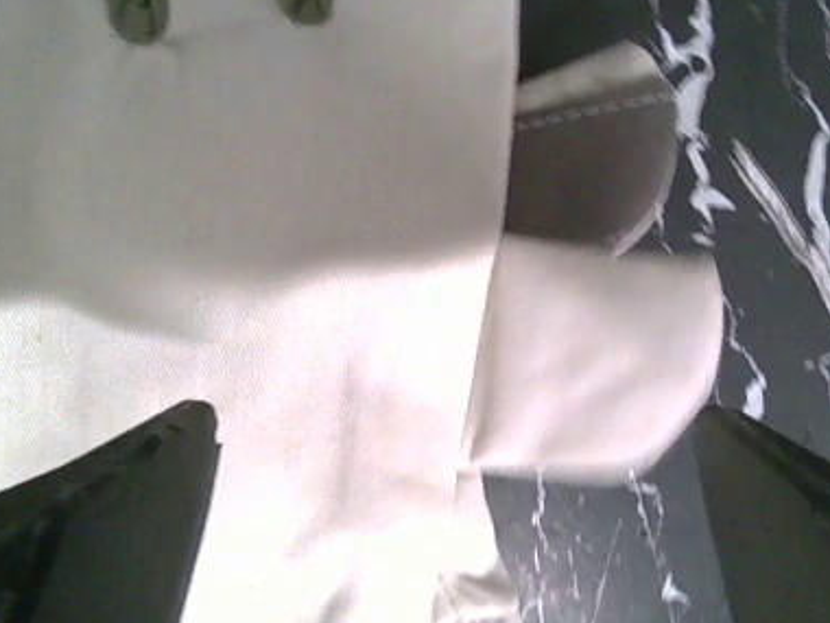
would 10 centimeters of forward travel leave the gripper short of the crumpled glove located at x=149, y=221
No
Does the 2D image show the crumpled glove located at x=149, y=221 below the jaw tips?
No
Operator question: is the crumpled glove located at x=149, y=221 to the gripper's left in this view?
Yes
